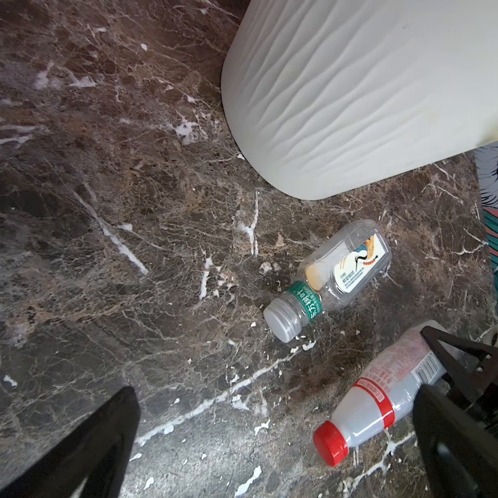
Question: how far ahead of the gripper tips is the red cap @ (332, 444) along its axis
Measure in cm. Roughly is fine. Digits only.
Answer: 9

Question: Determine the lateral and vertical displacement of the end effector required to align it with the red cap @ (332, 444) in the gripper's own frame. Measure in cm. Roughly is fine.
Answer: right by 5, down by 18

